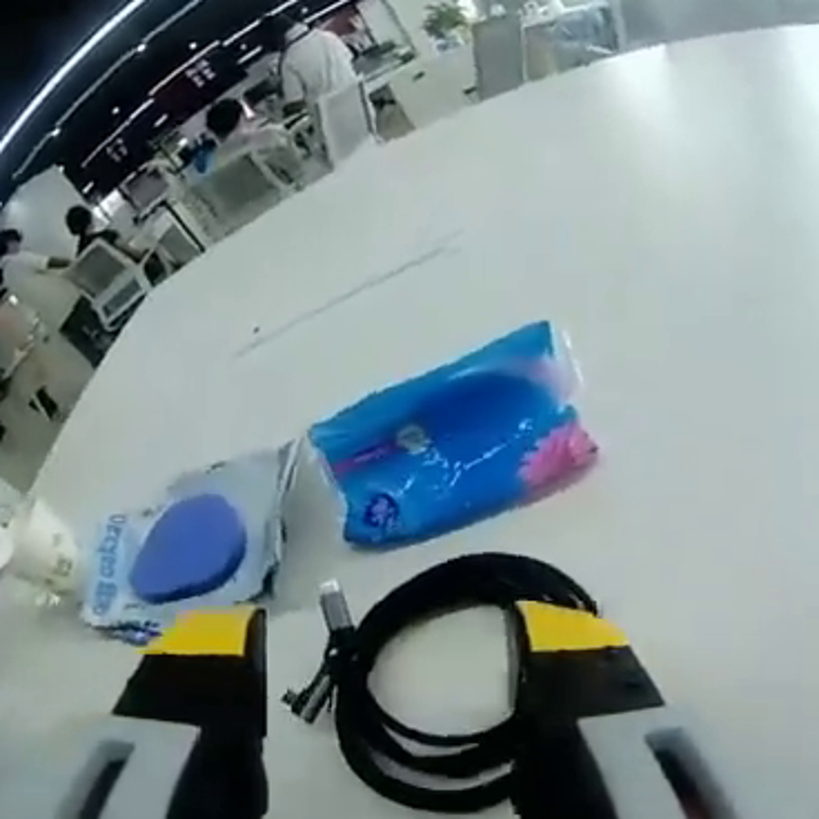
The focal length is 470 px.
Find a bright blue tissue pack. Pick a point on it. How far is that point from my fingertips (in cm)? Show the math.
Where the fingertips would meet: pixel (426, 606), depth ~ 12.8 cm
Bright blue tissue pack: pixel (477, 435), depth ~ 22.0 cm
Forward = object depth - fingertip depth = 22.0 - 12.8 = 9.2 cm
Right of the fingertips ~ 3.1 cm
Down from the fingertips ~ -4.5 cm
Total distance = sqrt(forward**2 + right**2 + down**2) = sqrt(9.2**2 + 3.1**2 + (-4.5)**2) = 10.7 cm
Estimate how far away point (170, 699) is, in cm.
6.6
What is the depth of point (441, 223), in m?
0.448
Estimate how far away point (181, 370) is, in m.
0.548
